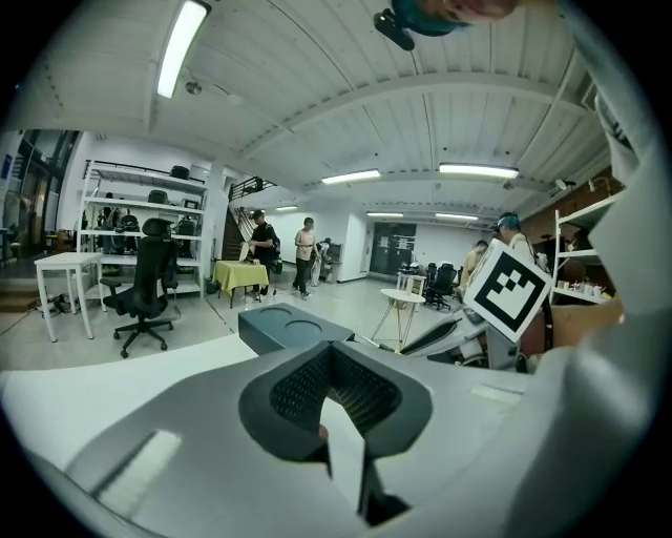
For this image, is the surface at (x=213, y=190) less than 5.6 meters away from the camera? Yes
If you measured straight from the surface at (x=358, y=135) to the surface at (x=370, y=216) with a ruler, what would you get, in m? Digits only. 4.02
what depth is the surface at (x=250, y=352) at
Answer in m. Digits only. 0.30
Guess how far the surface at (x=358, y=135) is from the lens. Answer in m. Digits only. 2.02
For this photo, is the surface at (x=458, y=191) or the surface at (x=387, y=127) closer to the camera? surface at (x=387, y=127)
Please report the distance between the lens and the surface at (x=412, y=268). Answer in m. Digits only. 3.30
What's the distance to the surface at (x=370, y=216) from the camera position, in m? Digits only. 5.90
